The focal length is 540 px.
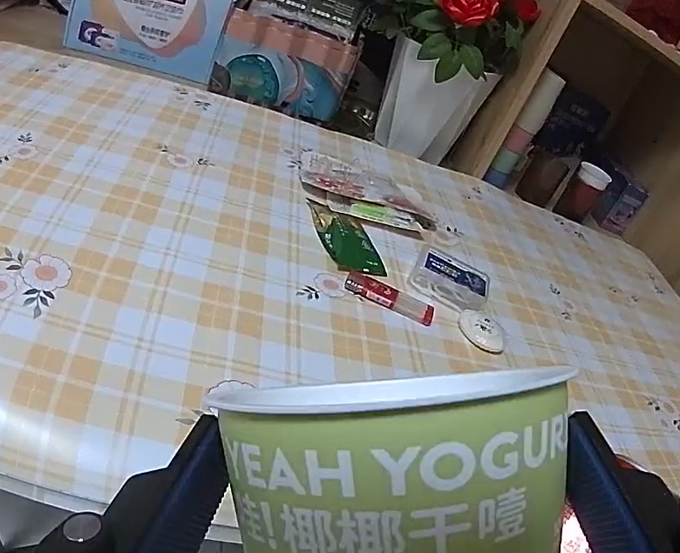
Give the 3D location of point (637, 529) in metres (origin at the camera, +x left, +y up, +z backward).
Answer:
(-0.047, -0.041, -0.070)

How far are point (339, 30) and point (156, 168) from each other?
46.1 centimetres

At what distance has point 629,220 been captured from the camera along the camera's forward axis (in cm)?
100.0

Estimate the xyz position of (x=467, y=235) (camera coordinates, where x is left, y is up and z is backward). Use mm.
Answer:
(-160, 52, -661)

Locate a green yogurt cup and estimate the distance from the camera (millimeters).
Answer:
(396, 518), 79 millimeters

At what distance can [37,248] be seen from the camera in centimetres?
36.9

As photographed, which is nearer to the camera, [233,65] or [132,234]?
[132,234]

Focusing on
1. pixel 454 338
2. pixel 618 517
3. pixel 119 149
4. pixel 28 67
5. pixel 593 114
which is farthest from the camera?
pixel 593 114

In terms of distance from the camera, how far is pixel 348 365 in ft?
1.32

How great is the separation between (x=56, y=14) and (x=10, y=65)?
384mm

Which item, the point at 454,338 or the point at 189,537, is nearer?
the point at 189,537

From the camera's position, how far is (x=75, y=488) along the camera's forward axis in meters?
0.26

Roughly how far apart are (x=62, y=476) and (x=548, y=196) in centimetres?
90.4

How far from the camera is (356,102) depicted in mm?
958

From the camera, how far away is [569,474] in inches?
4.03

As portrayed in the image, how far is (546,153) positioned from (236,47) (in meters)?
0.57

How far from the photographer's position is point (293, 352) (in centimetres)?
39.3

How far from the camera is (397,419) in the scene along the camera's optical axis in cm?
7.9
